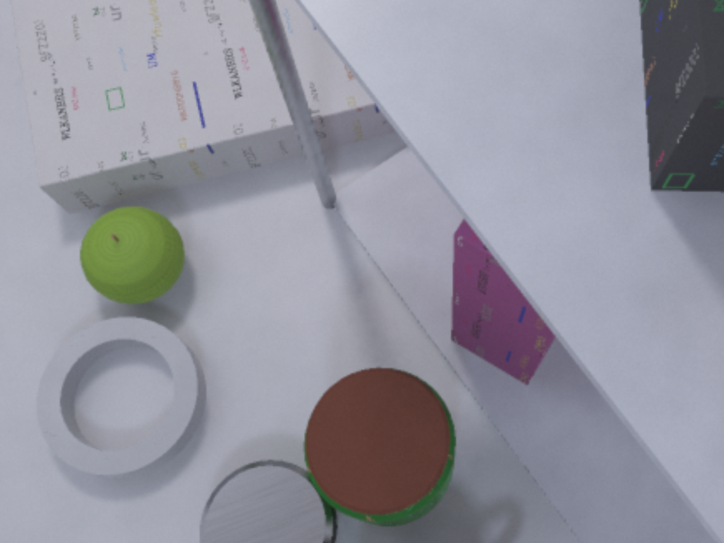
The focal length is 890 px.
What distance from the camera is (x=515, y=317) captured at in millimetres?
484

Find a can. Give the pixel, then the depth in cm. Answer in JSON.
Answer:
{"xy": [267, 530], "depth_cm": 58.4}

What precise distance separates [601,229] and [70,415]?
0.45 meters

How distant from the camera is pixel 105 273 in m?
0.62

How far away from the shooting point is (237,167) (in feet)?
2.27

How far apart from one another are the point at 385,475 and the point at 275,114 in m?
0.28

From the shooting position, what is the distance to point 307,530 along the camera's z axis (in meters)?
0.58

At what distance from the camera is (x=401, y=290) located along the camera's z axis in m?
0.65

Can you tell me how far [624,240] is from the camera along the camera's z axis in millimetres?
319

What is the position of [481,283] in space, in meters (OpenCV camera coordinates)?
(0.063, 0.007, 0.465)

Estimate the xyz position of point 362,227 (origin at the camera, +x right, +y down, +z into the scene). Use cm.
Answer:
(0.1, -3.3, 66.8)

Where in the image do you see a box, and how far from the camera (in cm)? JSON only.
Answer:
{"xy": [163, 67], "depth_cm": 67.0}

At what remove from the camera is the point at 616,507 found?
1.940 ft

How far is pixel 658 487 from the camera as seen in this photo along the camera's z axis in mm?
592
